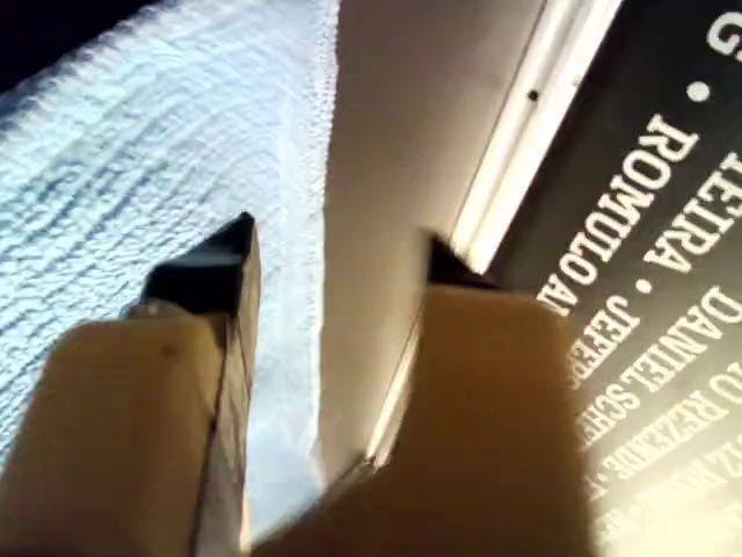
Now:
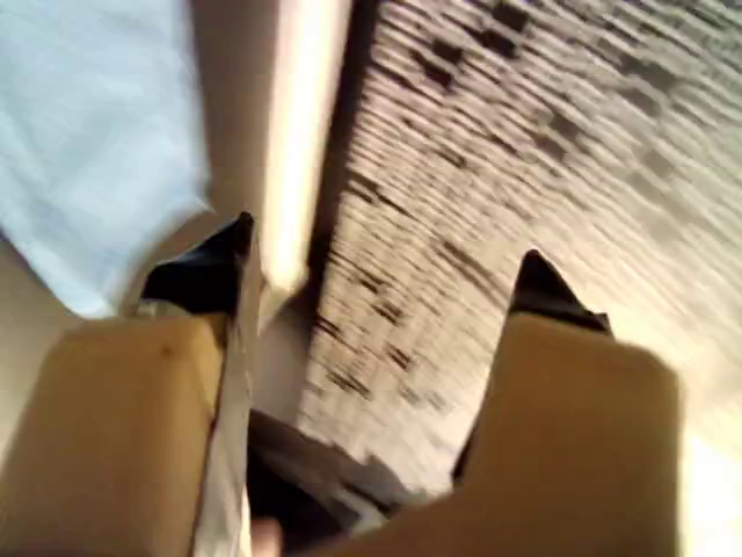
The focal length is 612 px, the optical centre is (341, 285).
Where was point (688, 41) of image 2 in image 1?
out of view
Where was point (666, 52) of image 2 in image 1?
out of view
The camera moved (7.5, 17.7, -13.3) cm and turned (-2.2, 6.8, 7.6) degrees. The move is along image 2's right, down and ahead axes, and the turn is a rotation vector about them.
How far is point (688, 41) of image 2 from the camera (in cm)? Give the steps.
Match in image 1: out of view, so can't triangulate
Depth ≈ 45.7 cm
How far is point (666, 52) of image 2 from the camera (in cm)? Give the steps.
Match in image 1: out of view, so can't triangulate
Depth ≈ 47.1 cm
